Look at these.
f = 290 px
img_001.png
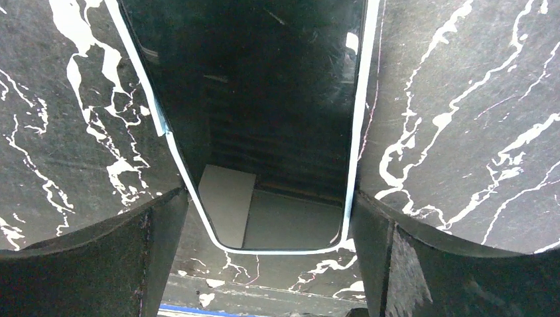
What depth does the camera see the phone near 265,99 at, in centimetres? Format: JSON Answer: {"value_cm": 11.3}
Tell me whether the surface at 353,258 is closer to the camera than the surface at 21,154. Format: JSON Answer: {"value": false}
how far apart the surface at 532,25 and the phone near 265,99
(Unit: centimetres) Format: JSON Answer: {"value_cm": 9.3}
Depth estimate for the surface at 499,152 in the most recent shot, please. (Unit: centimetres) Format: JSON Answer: {"value_cm": 12.9}
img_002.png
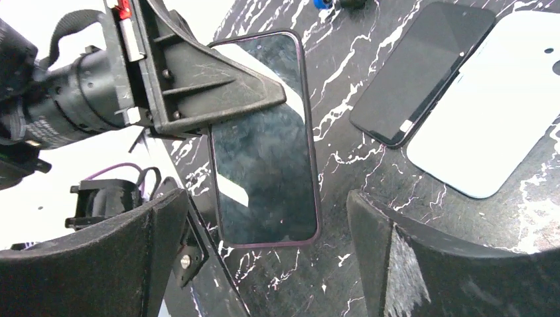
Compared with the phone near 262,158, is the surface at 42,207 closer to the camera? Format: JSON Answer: {"value": false}
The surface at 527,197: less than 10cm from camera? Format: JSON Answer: {"value": false}
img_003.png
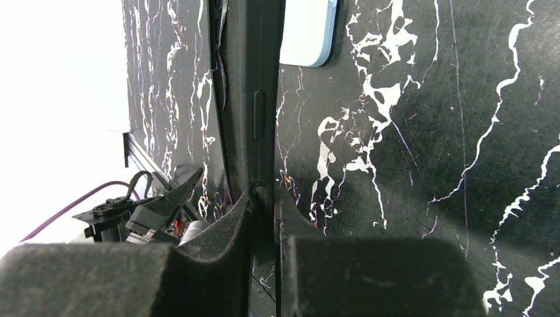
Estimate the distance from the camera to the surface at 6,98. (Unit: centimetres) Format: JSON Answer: {"value_cm": 53.8}
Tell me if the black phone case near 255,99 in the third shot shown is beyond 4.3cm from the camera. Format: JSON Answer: {"value": true}
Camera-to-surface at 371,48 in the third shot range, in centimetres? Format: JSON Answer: {"value_cm": 18.4}
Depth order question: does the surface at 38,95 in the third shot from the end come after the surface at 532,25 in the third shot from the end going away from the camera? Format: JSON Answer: {"value": true}
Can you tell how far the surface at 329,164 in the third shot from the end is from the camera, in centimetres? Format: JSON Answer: {"value_cm": 13.5}
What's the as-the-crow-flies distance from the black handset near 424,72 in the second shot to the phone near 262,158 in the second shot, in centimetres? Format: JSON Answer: {"value_cm": 19.3}
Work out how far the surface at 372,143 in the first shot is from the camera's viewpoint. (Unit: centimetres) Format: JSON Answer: {"value_cm": 12.7}
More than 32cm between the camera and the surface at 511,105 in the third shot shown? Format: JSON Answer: {"value": false}
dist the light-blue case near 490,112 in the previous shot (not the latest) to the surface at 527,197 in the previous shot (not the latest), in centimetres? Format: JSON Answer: {"value_cm": 7.2}
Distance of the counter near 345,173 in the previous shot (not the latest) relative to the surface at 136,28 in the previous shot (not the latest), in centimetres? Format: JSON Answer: {"value_cm": 22.5}
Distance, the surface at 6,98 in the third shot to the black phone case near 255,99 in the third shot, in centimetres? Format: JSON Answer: {"value_cm": 68.4}
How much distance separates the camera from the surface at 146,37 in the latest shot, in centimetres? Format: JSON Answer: {"value_cm": 49.8}
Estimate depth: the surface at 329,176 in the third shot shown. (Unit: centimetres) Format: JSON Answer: {"value_cm": 22.8}
